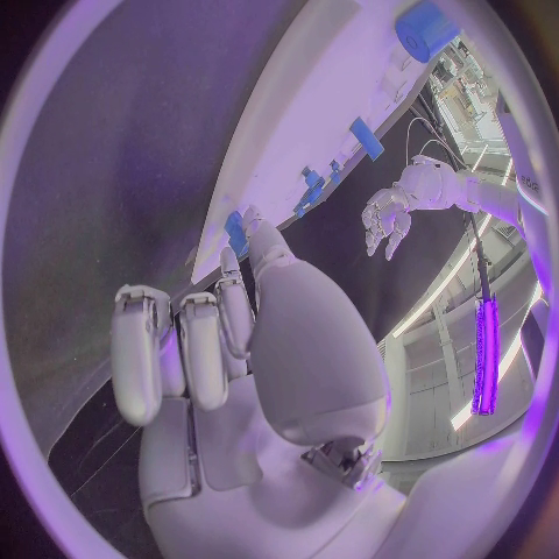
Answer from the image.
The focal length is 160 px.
Which is nearer in depth, the surface at 204,241 or the surface at 299,228? surface at 204,241
Taking the surface at 188,250 as the closer one, how much farther is the surface at 415,242 in inches? A rough figure will do. Leave out the unit. 32
camera distance: the surface at 183,250 less than the surface at 391,268? Return a boolean. True
Please determine how far apart the surface at 183,250 and the surface at 415,242 are. Give it in inches. A rough figure will do. Leave out the unit. 58
How far apart, point to point, are the surface at 204,241 and the surface at 391,268 in inches? A rough figure will do. Leave out the unit. 54
Estimate the camera's range to the surface at 408,304. Give it in inches. A rough figure will do. Leave out the unit. 44
